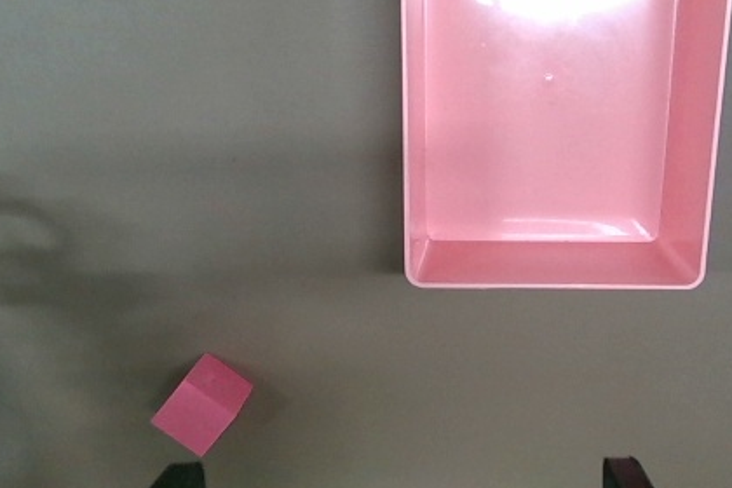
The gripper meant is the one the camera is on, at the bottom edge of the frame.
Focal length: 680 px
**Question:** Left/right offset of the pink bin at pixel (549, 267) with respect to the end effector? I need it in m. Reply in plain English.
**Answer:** That's 0.101 m to the right.

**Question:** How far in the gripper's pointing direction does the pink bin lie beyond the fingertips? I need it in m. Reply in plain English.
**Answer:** 0.419 m from the fingertips.

